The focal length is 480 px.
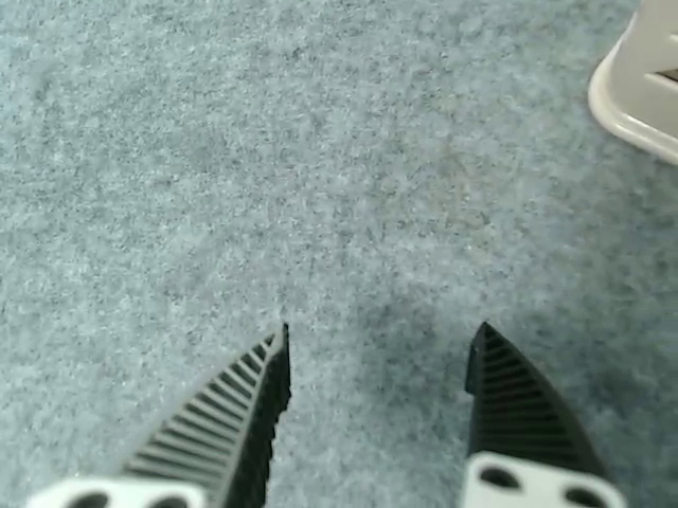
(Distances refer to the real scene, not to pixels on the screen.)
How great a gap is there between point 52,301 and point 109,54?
0.114m

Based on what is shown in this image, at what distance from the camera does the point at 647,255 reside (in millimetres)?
141

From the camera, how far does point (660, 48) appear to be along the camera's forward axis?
0.398 feet

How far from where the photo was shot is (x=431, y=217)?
158 millimetres

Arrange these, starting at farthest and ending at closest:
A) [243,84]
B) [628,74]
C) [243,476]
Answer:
[243,84] → [628,74] → [243,476]

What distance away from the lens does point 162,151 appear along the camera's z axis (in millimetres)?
195

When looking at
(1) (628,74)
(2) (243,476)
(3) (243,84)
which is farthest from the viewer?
(3) (243,84)

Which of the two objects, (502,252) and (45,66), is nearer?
(502,252)

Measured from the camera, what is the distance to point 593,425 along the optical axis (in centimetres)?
13.2

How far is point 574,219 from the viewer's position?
0.148m

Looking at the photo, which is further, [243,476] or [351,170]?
[351,170]

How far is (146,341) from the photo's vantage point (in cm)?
17.1

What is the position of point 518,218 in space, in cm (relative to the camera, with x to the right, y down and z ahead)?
(6.0, -0.9, 15.2)

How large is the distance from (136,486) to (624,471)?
123 mm

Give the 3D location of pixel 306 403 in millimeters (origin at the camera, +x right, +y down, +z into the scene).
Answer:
(-6, 48, 150)

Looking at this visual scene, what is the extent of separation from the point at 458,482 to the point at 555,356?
45 mm

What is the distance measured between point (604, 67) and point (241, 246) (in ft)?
0.436

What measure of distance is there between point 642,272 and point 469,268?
0.048 metres

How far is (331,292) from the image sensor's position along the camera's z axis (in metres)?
0.159

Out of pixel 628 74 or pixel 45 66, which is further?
pixel 45 66

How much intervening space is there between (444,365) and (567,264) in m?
0.048

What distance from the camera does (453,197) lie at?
0.159 meters

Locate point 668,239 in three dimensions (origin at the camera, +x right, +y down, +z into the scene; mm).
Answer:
(100, -2, 141)
